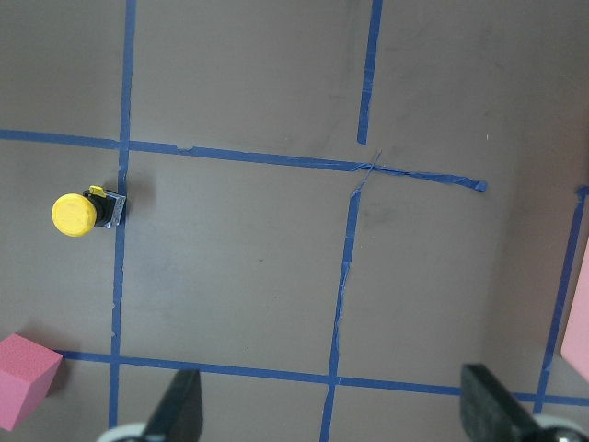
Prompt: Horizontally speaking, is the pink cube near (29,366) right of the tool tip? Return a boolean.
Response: False

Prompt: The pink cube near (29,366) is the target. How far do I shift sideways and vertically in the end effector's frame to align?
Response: Go 287 millimeters left and 117 millimeters down.

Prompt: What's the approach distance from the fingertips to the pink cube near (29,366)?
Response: 261 millimeters more.

